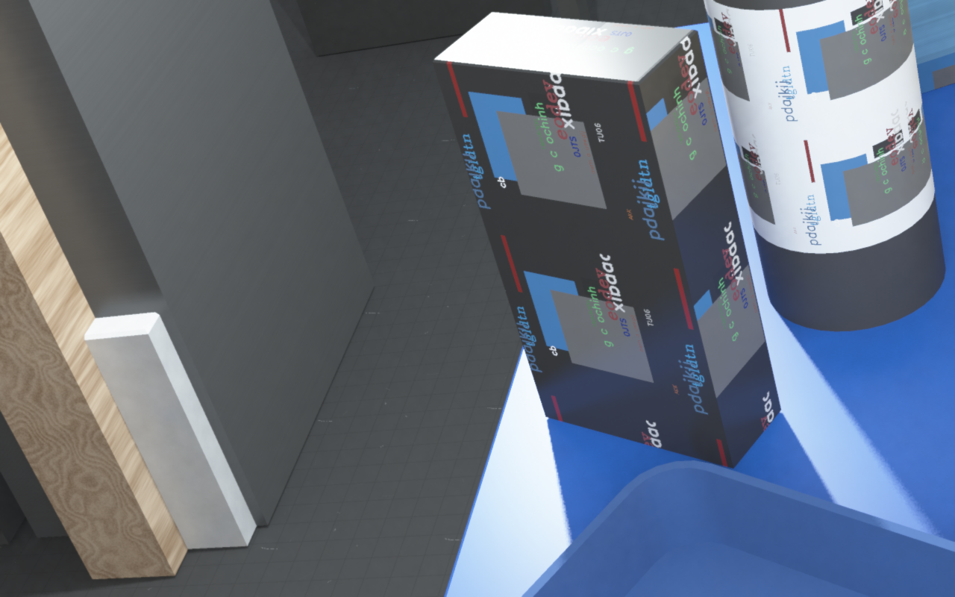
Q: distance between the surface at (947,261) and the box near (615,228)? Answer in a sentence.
The straight-line distance between the surface at (947,261) and the box near (615,228) is 0.19 m.

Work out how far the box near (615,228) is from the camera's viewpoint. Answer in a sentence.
From the lens, the box near (615,228) is about 0.61 m away.

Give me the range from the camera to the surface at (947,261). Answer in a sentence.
The depth of the surface at (947,261) is 0.72 m.

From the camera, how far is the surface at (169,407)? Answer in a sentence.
The surface at (169,407) appears at a camera distance of 1.86 m.

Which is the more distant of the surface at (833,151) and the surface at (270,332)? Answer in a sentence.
Looking at the surface at (833,151) and the surface at (270,332), the one further back is the surface at (270,332).

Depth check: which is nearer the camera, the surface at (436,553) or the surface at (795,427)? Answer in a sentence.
Comparing how far the surface at (436,553) and the surface at (795,427) are from the camera, the nearer is the surface at (795,427).

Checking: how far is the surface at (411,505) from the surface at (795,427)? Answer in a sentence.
The distance separating the surface at (411,505) and the surface at (795,427) is roughly 1.32 m.

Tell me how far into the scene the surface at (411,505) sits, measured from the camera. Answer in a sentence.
The surface at (411,505) appears at a camera distance of 1.95 m.

